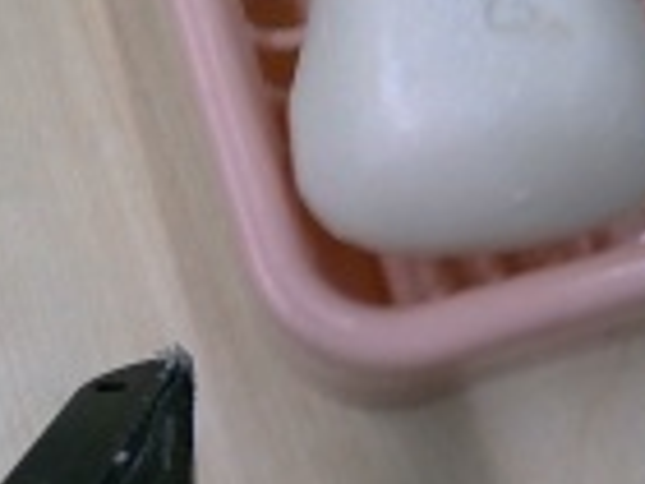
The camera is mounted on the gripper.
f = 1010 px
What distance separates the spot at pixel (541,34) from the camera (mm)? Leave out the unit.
124
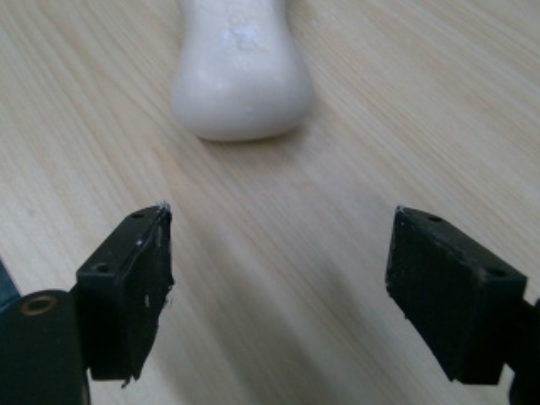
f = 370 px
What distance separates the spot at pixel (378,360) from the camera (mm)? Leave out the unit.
125
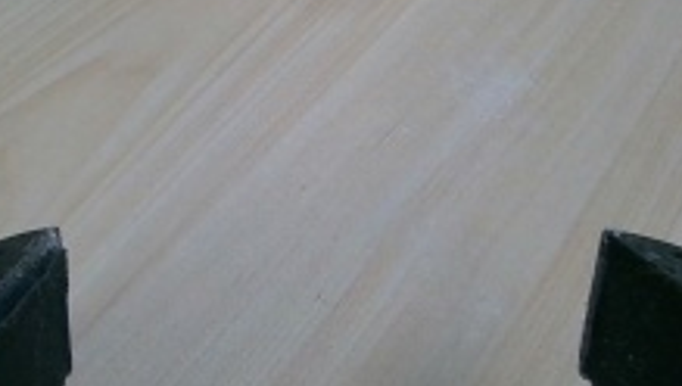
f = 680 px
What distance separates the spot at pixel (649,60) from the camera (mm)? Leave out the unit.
234
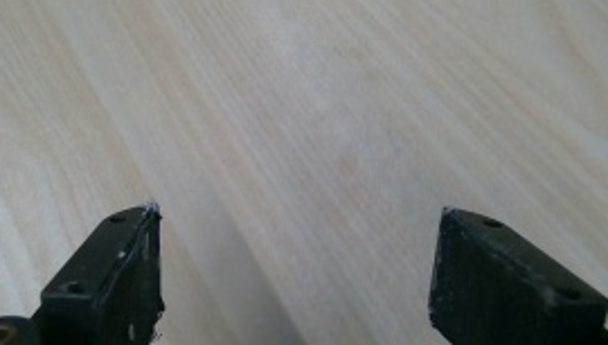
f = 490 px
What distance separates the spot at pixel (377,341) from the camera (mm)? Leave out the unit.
133
